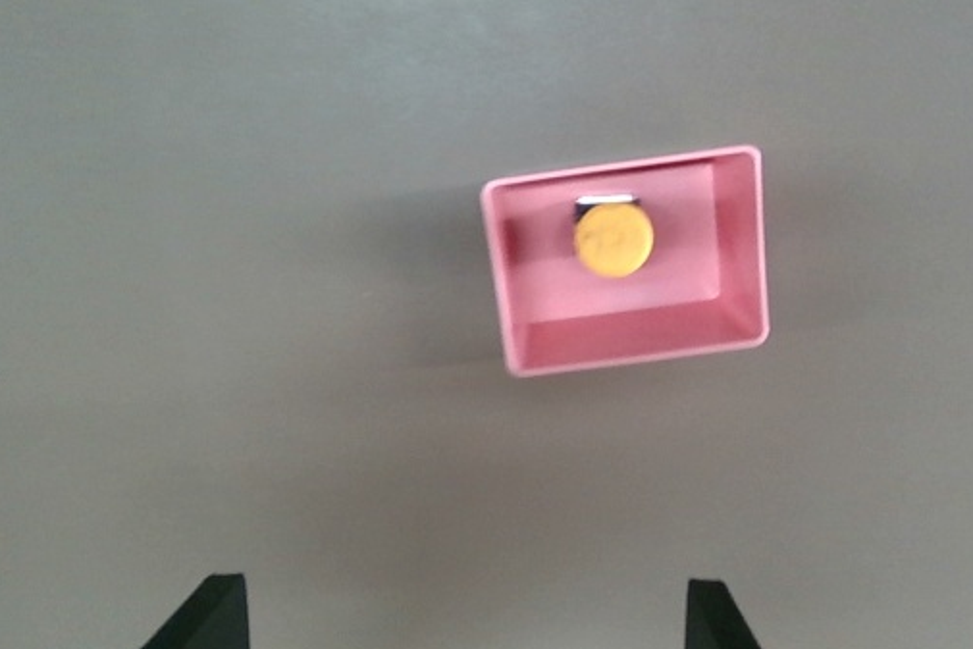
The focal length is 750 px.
left or right: which way should the pink bin at (696, 299) move to be centred horizontally in the shot?
left
Based on the image, should the gripper go left or right to retreat from the yellow button at (615, 235)?
left
In the camera frame, which vertical direction should the end effector take to move toward the pink bin at (696, 299): up or down?
up
